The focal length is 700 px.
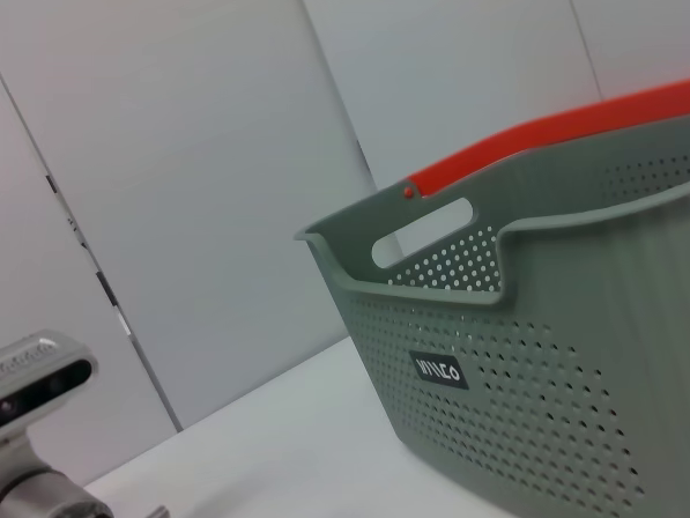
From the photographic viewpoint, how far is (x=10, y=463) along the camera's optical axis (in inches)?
17.63

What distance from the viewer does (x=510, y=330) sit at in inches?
13.63

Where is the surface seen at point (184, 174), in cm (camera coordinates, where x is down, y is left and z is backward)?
(-10.2, 19.2, -84.2)

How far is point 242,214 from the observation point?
869mm

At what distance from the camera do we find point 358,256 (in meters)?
0.593

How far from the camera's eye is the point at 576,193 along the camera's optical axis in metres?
0.612

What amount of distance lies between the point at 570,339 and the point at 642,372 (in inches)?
1.31

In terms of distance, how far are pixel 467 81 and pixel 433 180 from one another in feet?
0.459

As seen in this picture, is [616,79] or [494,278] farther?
[494,278]

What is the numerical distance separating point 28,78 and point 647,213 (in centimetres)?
71.5

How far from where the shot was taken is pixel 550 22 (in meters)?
0.588

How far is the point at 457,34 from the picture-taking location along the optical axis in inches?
27.06

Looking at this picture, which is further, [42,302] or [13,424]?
[42,302]

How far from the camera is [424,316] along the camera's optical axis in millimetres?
413

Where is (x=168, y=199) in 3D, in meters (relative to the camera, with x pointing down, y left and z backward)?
(-0.071, 0.210, -0.835)

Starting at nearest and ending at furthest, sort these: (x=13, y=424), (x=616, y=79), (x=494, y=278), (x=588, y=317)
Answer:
(x=588, y=317)
(x=13, y=424)
(x=616, y=79)
(x=494, y=278)

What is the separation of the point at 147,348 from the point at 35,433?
148 mm

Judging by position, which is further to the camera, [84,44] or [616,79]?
[84,44]

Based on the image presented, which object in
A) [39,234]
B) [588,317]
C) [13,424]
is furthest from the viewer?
[39,234]

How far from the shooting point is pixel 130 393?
2.698 feet

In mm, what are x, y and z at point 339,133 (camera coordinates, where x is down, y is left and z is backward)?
(-165, 8, -919)

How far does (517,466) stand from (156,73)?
628mm

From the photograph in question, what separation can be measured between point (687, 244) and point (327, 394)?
53.8 cm
